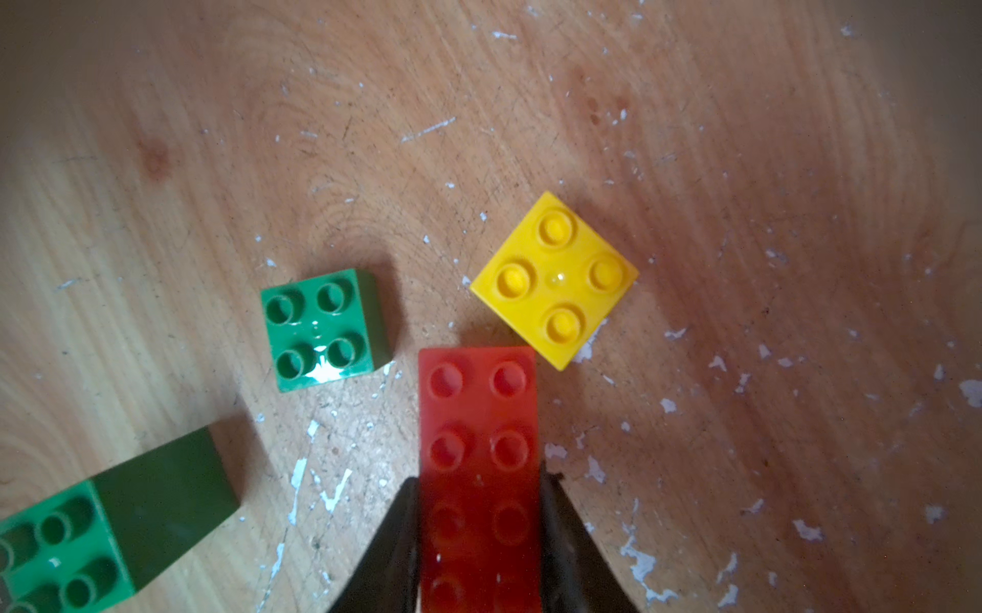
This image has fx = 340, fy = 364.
Q1. Going left to right through the image, is the yellow brick at <557, 277> the first of the green brick at <325, 328> and the yellow brick at <557, 277> you would count?
Options: yes | no
A1. no

Q2. To approach the green brick at <325, 328>, should a gripper at the image's centre head left or right in the picture?
Options: left | right
A2. left

